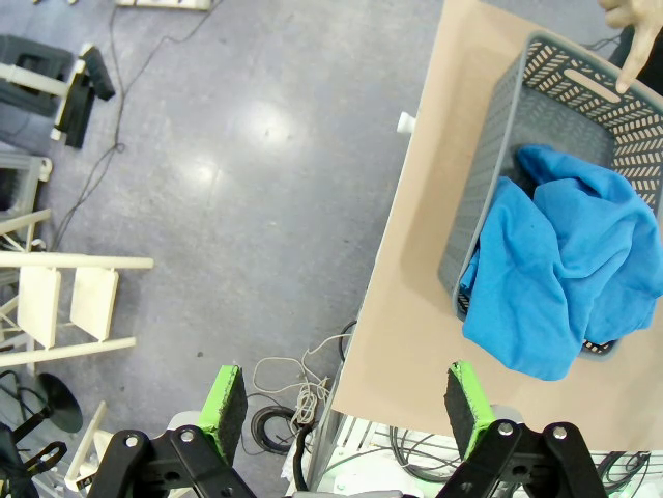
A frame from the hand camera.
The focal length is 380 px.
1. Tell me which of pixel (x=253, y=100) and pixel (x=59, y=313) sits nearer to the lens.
pixel (x=253, y=100)
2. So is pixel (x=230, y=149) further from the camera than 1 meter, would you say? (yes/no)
Yes
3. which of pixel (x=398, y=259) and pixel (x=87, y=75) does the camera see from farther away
pixel (x=87, y=75)
